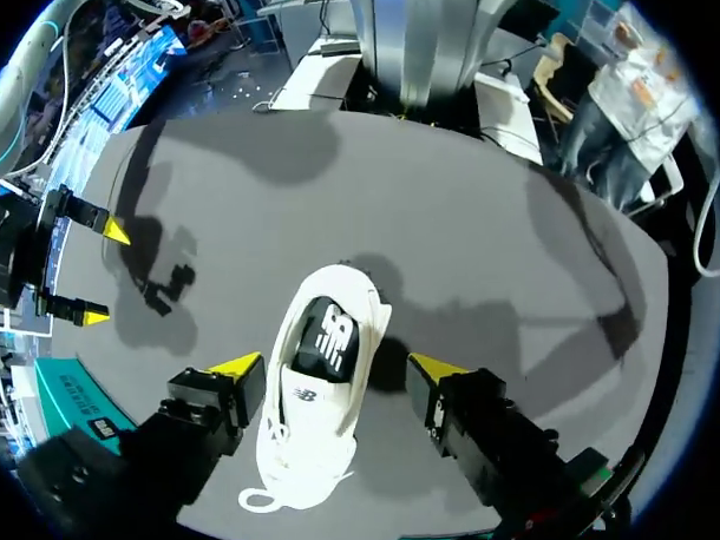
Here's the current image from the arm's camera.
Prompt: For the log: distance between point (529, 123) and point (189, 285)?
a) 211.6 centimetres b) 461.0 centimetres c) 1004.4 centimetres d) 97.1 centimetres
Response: d)

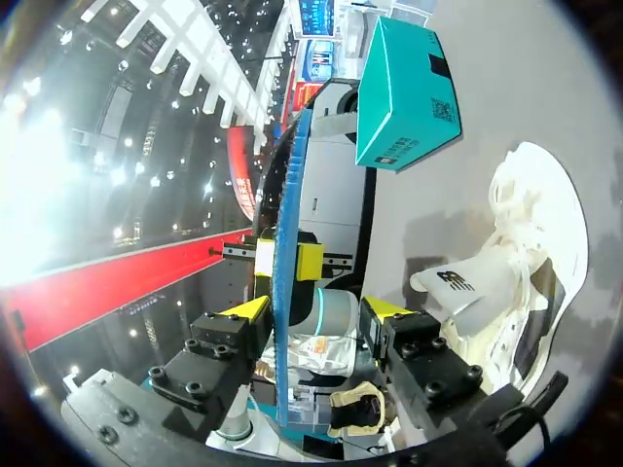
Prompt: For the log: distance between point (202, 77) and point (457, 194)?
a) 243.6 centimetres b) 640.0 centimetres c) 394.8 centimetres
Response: b)

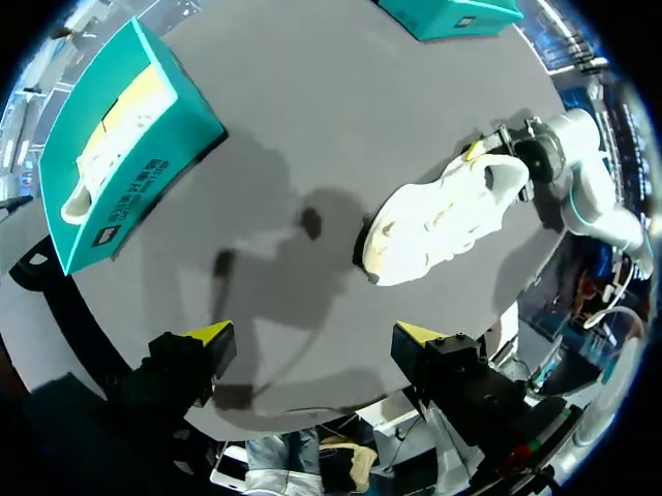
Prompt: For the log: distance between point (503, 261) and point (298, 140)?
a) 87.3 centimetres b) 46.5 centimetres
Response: b)

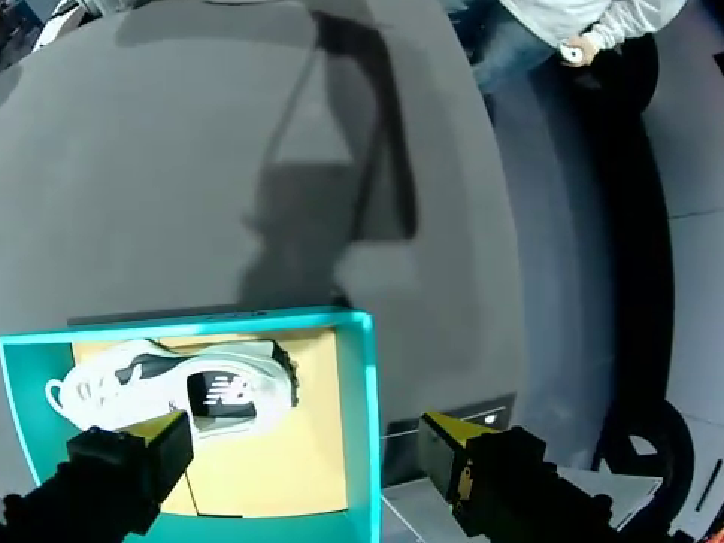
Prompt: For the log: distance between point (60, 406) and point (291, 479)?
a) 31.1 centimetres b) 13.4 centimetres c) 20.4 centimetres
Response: a)

